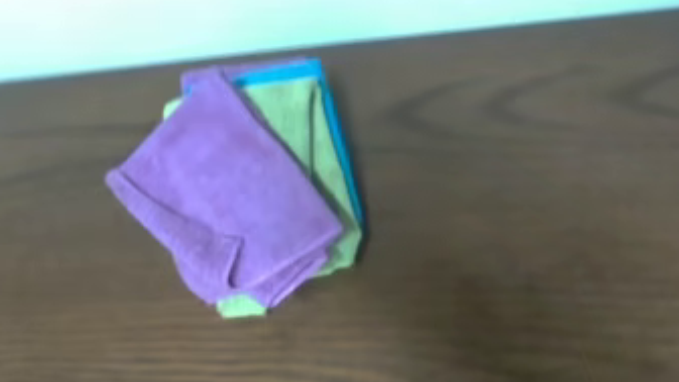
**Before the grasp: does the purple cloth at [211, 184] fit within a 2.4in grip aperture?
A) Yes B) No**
B

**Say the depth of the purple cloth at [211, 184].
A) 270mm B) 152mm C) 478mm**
C

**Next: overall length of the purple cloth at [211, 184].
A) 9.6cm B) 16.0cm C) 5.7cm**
B

